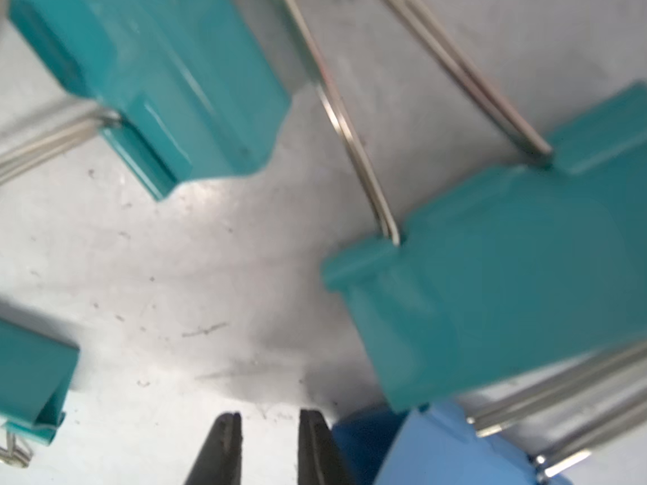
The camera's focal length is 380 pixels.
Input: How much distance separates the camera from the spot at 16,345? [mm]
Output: Roughly 88 millimeters.
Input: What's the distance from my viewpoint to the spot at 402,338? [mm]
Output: Roughly 66 millimeters.
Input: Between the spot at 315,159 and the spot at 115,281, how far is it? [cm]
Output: Roughly 5.3 centimeters.
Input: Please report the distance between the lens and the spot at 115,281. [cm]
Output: Roughly 8.0 centimeters.
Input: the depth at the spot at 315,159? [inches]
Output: Roughly 2.5 inches.
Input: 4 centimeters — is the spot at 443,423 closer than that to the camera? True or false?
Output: False.
